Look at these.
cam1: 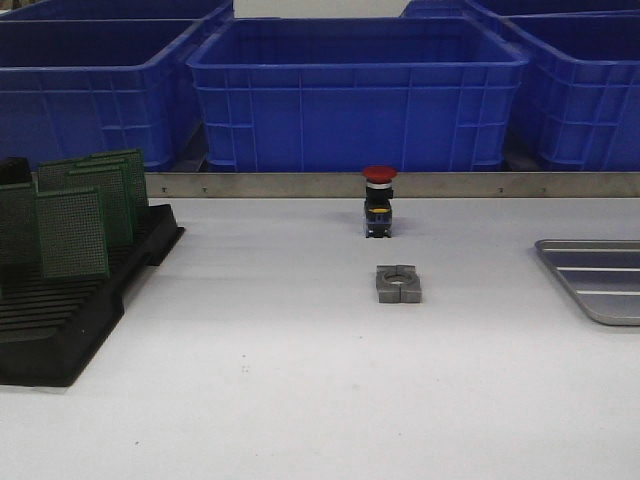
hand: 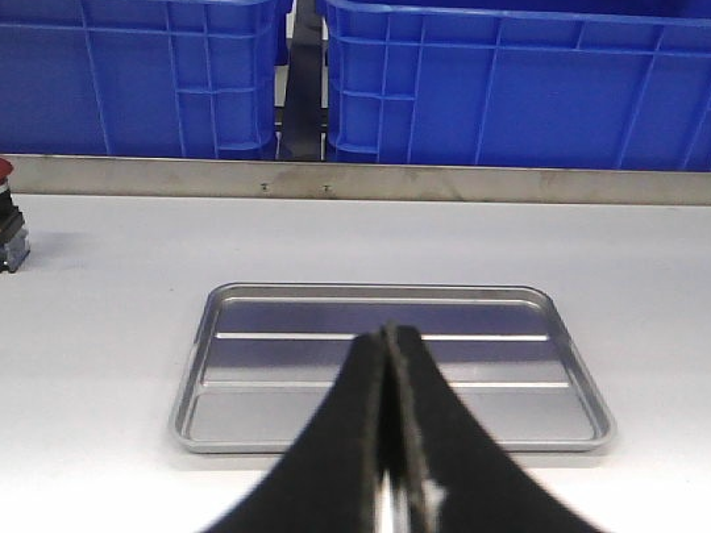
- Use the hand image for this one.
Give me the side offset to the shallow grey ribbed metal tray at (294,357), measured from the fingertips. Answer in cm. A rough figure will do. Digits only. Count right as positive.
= -5
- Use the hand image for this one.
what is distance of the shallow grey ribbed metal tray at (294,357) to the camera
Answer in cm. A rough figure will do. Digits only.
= 40
